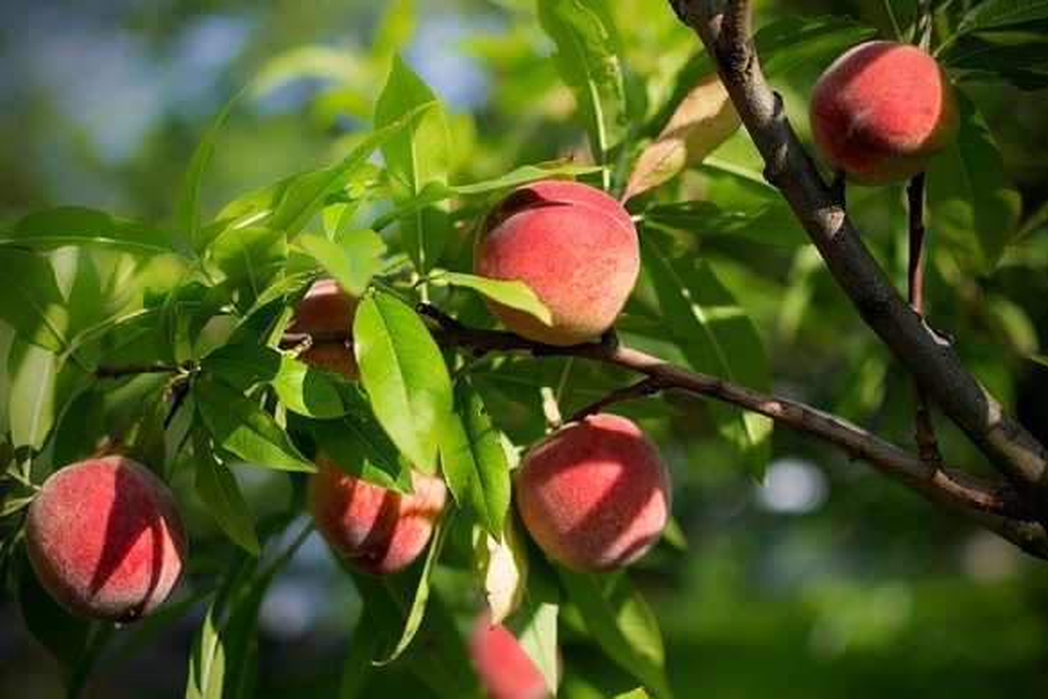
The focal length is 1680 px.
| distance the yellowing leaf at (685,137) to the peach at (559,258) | 11.1 centimetres |
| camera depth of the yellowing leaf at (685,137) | 70.1 centimetres |
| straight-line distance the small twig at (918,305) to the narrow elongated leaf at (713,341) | 12.5 centimetres |
